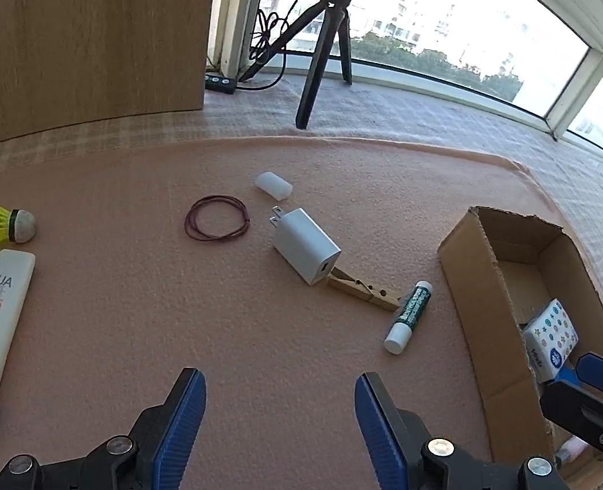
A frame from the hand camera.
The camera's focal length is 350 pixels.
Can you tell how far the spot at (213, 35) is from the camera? 16.6 inches from the camera.
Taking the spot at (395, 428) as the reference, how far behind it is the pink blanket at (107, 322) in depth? 5.0 inches, approximately.
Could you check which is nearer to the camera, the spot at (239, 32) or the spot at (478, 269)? The spot at (478, 269) is nearer the lens.
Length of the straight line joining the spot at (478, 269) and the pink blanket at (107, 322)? Close to 11.2 inches.
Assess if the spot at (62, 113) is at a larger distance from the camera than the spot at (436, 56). nope
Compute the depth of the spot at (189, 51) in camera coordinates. That's 13.1 inches.
